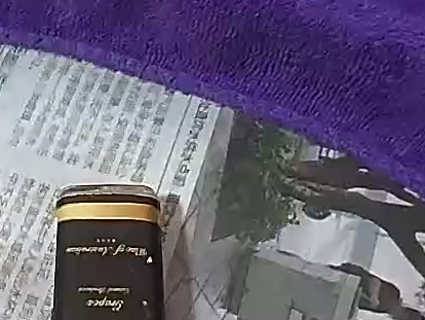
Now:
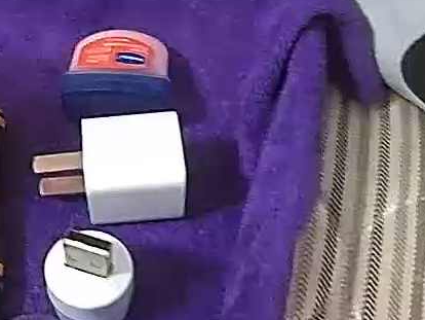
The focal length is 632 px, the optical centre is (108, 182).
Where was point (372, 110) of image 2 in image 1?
out of view
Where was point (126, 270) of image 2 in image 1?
out of view
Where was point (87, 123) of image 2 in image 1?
out of view
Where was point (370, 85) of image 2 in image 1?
out of view
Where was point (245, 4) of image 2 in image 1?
out of view
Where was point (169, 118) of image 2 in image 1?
out of view
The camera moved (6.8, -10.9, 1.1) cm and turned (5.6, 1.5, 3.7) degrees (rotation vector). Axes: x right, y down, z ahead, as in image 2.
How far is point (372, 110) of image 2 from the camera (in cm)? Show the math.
Match in image 1: out of view, so can't triangulate
Depth: about 22.1 cm
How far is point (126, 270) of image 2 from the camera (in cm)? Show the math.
Match in image 1: out of view, so can't triangulate
Depth: about 16.2 cm
